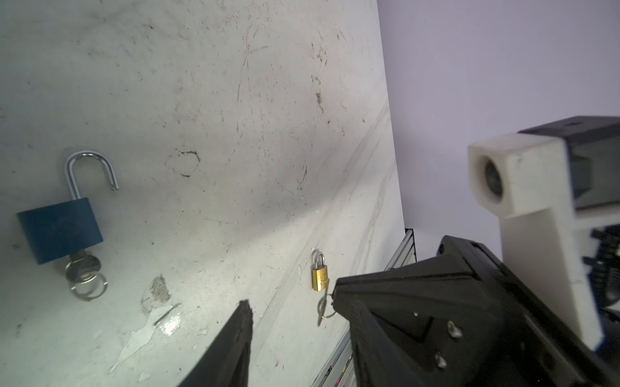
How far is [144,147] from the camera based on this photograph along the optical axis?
0.146 m

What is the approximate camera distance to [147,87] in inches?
5.88

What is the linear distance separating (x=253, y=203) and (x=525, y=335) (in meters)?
0.196

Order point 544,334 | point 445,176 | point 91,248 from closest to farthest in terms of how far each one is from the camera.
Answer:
point 544,334
point 91,248
point 445,176

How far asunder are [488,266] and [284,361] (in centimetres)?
20.7

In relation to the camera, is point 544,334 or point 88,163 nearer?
point 544,334

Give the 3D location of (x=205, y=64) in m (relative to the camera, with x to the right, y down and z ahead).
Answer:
(-0.083, -0.099, 0.183)

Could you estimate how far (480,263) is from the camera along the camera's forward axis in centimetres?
13.3

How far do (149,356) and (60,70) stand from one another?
0.547 ft

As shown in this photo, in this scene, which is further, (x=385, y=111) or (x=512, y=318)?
(x=385, y=111)

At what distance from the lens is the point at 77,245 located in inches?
4.41

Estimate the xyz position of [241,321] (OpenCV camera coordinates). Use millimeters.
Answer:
(-23, 44, 79)

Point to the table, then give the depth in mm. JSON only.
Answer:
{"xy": [235, 134], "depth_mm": 202}

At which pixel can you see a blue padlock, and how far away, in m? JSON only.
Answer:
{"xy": [60, 231], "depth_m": 0.107}

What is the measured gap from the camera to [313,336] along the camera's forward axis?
27.1 centimetres

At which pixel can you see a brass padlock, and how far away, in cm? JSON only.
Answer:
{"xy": [319, 276], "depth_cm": 27.2}

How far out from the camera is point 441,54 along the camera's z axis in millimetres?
547

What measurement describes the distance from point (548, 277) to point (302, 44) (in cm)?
31.5

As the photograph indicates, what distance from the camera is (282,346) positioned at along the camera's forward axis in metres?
0.229

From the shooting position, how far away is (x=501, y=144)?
3.88 inches
